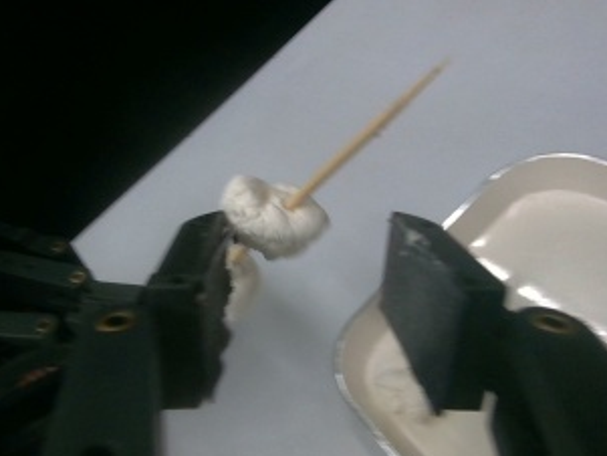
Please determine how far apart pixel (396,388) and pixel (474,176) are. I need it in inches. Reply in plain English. Estimated: 4.9 inches.
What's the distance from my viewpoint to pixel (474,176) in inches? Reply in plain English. The depth is 9.8 inches.
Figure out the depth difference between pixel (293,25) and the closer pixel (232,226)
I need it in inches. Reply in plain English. Close to 20.8 inches.
